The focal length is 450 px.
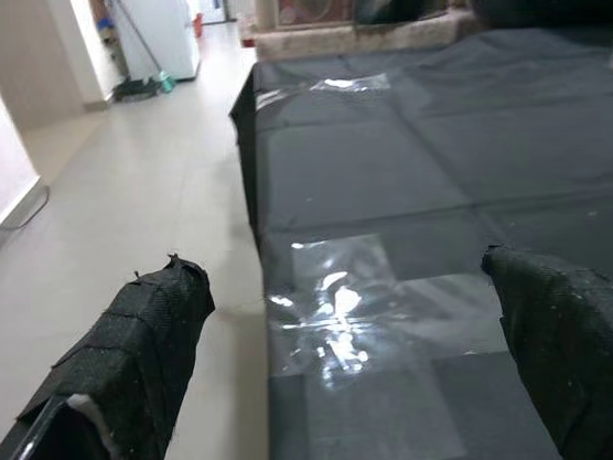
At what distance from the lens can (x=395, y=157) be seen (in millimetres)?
395

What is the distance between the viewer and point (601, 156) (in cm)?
36.5

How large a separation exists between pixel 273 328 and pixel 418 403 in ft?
0.266

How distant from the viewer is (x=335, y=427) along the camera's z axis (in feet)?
0.588

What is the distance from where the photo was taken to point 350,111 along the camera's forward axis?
19.83 inches

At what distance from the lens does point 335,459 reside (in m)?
0.168

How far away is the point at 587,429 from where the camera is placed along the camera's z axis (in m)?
0.069

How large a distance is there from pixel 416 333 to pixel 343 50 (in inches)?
38.85

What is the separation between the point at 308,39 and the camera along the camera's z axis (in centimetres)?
106.3

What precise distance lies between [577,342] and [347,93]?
1.733 ft

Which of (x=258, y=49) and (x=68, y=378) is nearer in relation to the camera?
(x=68, y=378)

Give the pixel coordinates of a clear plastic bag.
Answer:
(340, 311)

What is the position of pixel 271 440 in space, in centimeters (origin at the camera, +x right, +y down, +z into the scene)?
(-1.4, 8.4, 18.0)

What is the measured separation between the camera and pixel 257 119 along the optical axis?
1.727 ft

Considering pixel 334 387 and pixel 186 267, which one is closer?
pixel 186 267

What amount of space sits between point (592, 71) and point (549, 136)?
23.6cm

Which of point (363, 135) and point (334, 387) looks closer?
point (334, 387)

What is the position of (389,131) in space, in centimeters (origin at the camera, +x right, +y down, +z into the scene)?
(8.4, -9.8, 44.6)
